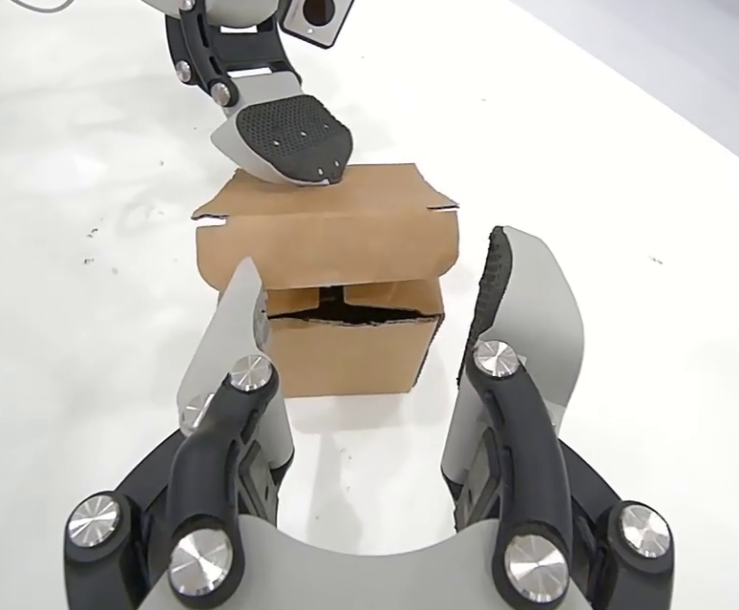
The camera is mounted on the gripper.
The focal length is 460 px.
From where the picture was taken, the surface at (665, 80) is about 143 cm away.
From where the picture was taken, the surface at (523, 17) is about 41 cm away.
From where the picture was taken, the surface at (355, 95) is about 35 cm away.
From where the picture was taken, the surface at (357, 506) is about 22 cm away.
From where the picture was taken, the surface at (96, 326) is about 25 cm away.
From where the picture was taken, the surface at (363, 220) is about 14 cm away.
